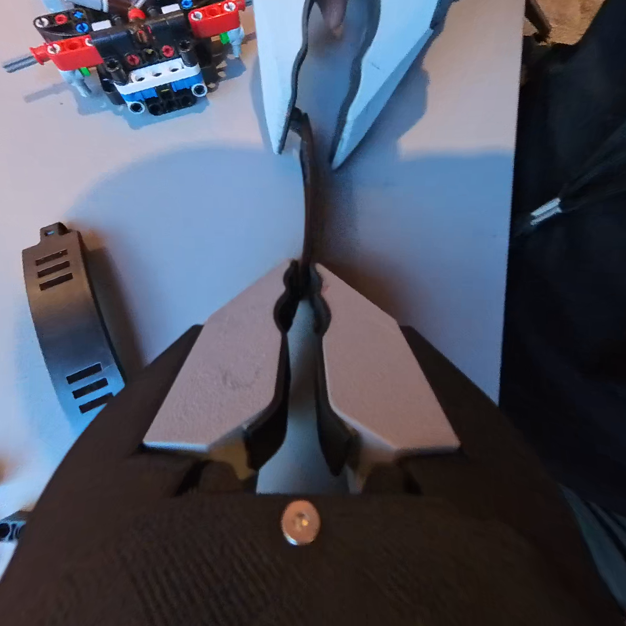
[INFO] true distance the spot at (x=193, y=337) to the grey table at (x=168, y=167): 0.111 m
[INFO] the grey table at (x=168, y=167) depth value: 0.158 m
[INFO] the part-built model at (x=135, y=33) camera range: 0.130 m
